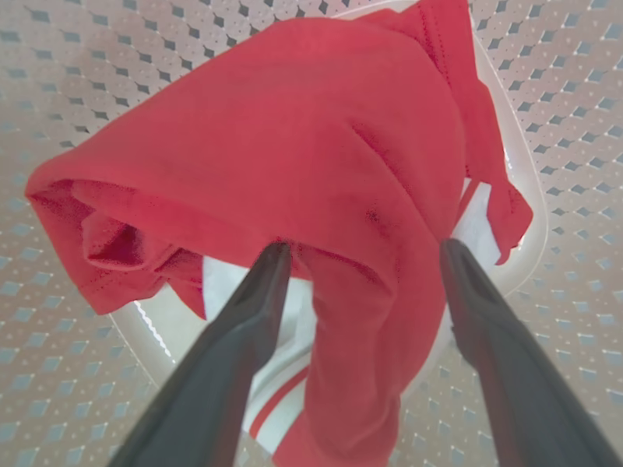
Can you tell if the surface at [607, 208] is closer to the camera than the surface at [521, 268]?

Yep

Tell me how far it is between the surface at [1, 230] and the surface at [92, 43].

0.089 m

If I'm looking through this camera, how far away is the surface at [577, 165]?

0.176 m

